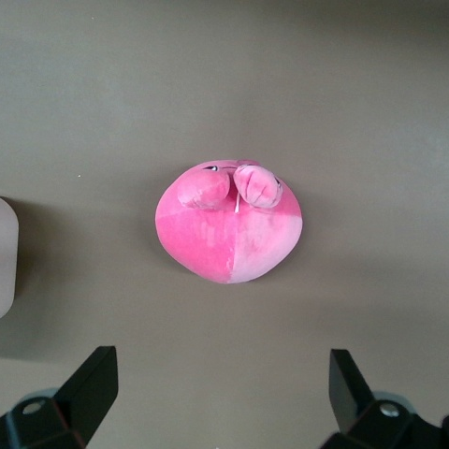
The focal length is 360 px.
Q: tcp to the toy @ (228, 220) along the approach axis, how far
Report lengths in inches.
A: 10.1 inches
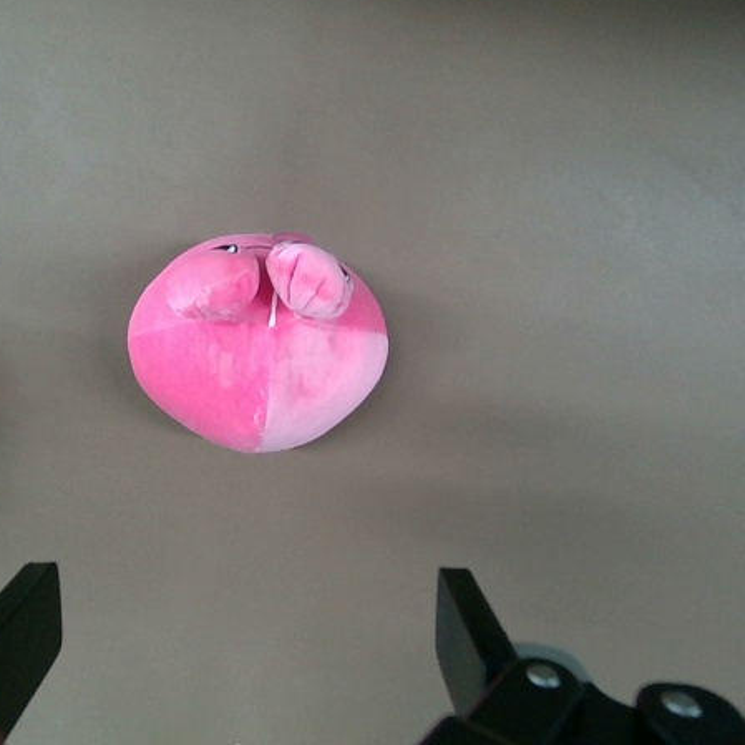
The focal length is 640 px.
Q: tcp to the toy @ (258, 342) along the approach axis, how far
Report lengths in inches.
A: 10.2 inches
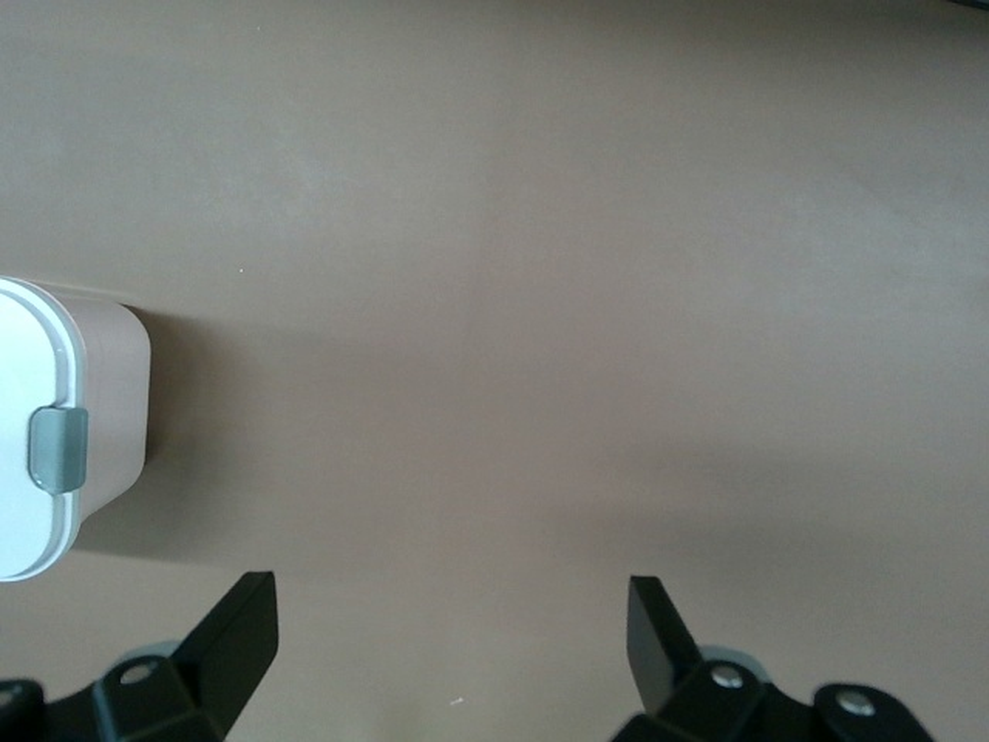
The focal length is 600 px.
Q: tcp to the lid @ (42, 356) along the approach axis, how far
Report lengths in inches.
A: 10.9 inches
